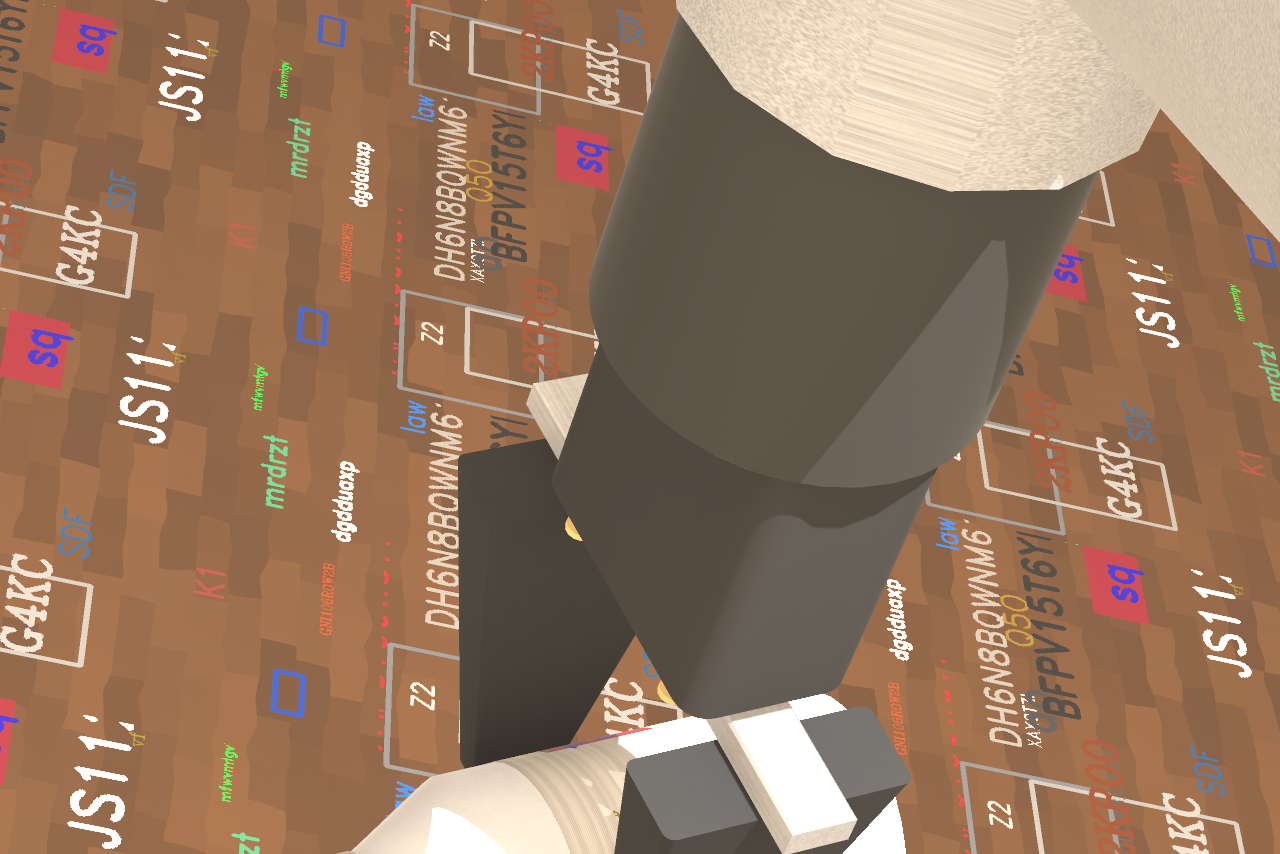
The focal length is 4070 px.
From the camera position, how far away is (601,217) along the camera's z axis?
287.5cm

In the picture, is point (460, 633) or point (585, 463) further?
point (460, 633)

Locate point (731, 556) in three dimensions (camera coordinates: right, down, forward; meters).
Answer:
(0.013, 0.019, 0.592)

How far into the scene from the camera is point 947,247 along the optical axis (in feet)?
1.776

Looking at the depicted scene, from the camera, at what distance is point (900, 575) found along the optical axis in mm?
2649

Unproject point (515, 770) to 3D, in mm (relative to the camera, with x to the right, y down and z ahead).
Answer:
(-21, 57, 680)

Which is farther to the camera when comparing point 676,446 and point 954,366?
point 676,446

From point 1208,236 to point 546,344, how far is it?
0.621 m

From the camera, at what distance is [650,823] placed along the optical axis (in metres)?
0.614

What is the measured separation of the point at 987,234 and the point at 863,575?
79 millimetres

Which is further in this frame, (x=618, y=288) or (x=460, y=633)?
(x=460, y=633)

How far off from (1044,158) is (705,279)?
0.054m

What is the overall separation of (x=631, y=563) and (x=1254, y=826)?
198.4cm

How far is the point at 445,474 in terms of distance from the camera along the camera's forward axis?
2592 millimetres

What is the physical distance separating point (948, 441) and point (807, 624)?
0.043m

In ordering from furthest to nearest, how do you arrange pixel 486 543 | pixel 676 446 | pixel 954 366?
pixel 486 543 > pixel 676 446 > pixel 954 366

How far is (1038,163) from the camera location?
0.527 meters

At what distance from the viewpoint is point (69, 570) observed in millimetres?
2413

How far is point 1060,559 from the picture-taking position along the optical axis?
2715 mm

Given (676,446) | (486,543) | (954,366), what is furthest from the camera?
(486,543)

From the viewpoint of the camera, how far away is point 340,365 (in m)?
2.650

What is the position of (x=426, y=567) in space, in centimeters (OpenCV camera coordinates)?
(-13.2, 8.7, 251.3)

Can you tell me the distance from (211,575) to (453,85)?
62.0cm
